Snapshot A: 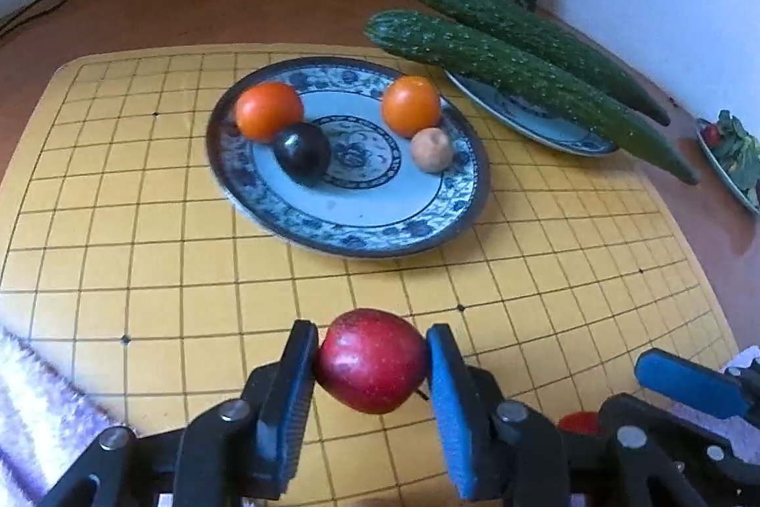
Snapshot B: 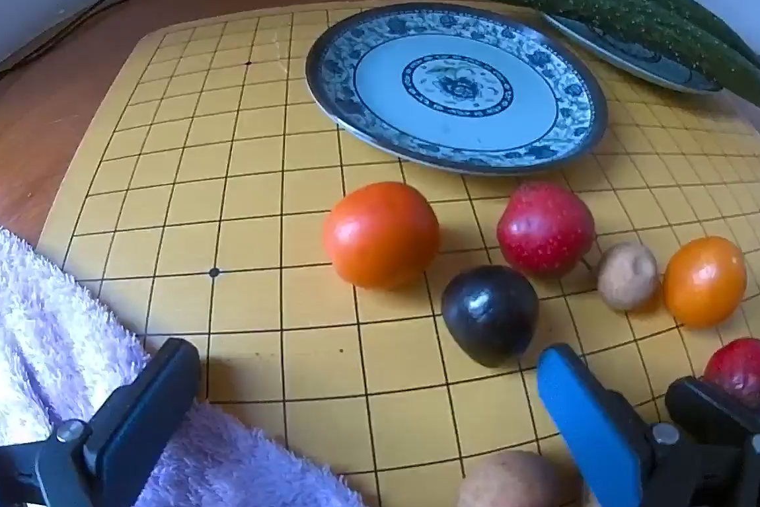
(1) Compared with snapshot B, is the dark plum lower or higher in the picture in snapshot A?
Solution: higher
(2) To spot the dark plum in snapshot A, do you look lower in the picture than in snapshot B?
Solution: no
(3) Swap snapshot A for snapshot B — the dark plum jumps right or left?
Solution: right
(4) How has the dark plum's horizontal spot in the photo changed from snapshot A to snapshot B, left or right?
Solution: right
